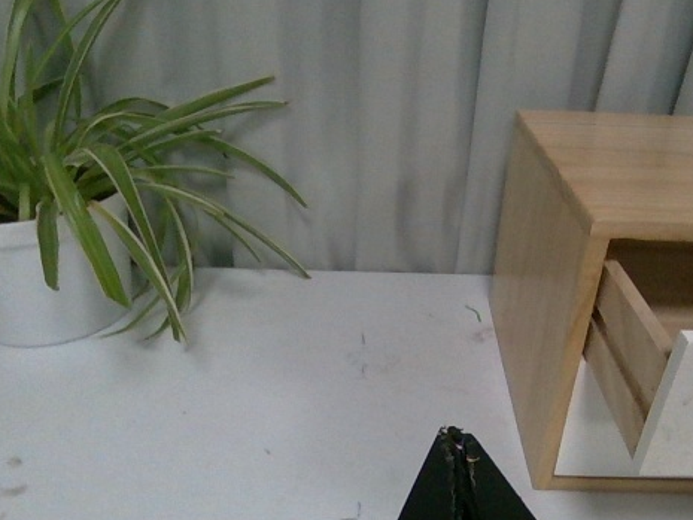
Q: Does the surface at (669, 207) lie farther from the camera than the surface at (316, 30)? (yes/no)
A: No
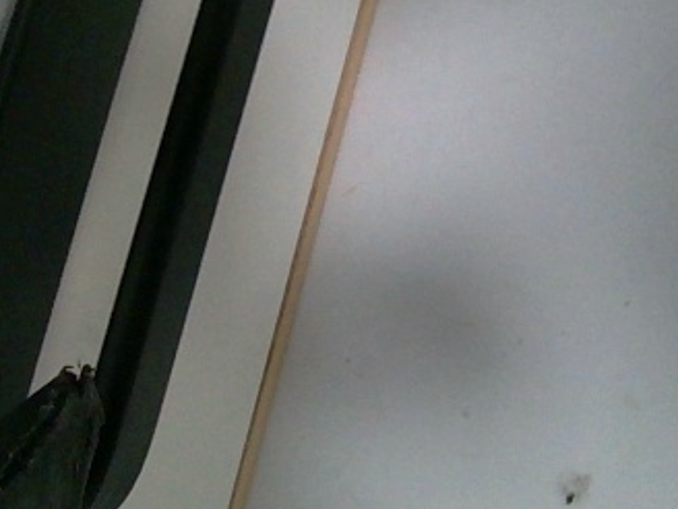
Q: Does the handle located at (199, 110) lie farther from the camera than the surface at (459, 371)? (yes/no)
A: No
